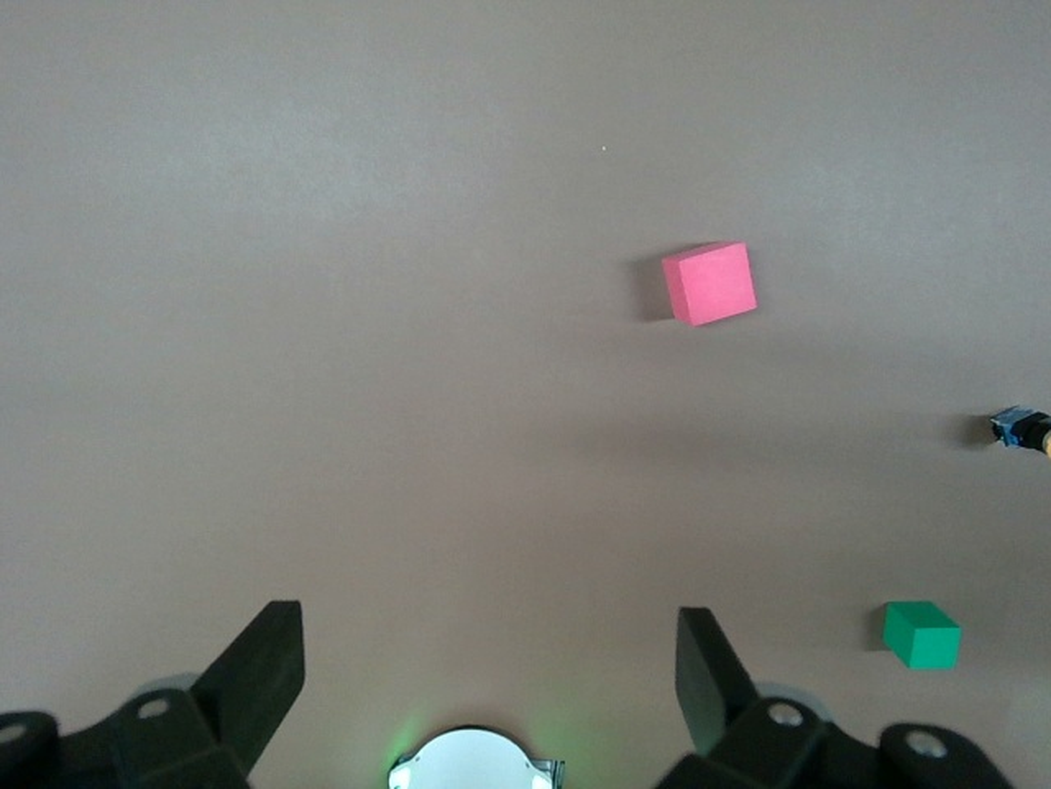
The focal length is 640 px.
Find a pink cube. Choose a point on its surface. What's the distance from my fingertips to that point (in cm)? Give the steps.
Where the fingertips would meet: at (490, 642), depth ~ 16.4 cm
Pink cube: at (710, 278), depth ~ 54.9 cm
Ahead = object depth - fingertip depth = 54.9 - 16.4 = 38.5 cm
Right of the fingertips ~ 16.6 cm
Down from the fingertips ~ -16.8 cm
Total distance = sqrt(ahead**2 + right**2 + down**2) = sqrt(38.5**2 + 16.6**2 + (-16.8)**2) = 45.2 cm
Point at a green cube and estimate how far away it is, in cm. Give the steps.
Pixel: (922, 633)
Edge pixels: (922, 602), (922, 668)
Apparent size = 668 - 602 = 66 px
Actual size ~ 6.9 cm
Depth = focal length * actual size / apparent size = 640 * 6.9 / 66 = 66.9 cm
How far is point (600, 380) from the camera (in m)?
0.631
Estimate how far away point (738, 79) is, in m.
0.566
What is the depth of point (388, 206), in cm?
58.3
